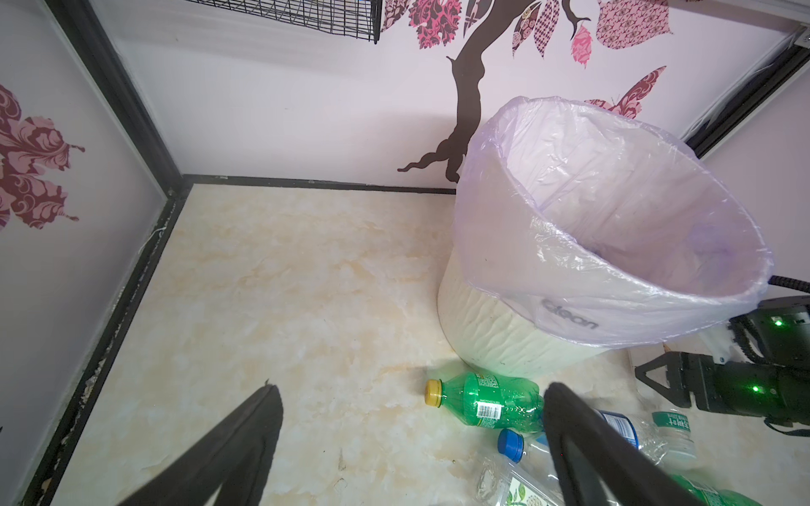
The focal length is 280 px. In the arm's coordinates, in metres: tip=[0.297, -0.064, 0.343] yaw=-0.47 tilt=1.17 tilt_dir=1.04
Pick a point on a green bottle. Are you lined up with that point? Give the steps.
Green bottle: pixel (493, 401)
Where the gripper would land if it went straight down: (365, 473)
Offset right in the picture ~ 0.154 m
Offset up in the picture ~ 0.065 m
Picture right, in the arm's axes = (cos(yaw), sin(yaw)) = (cos(-0.47), sin(-0.47)) = (0.892, -0.453)
Picture up, in the arm's axes = (-sin(yaw), cos(yaw)) = (0.453, 0.892)
Move = offset right * picture right + offset up * picture up = 0.154 * (0.892, -0.453) + 0.065 * (0.453, 0.892) = (0.167, -0.012) m
Target = tip + move = (0.297, -0.064) + (0.167, -0.012) = (0.464, -0.076) m
Distance to move = sqrt(0.167**2 + (-0.012)**2) = 0.167 m
Lined up (within 0.02 m)? 0.167 >= 0.02, so no
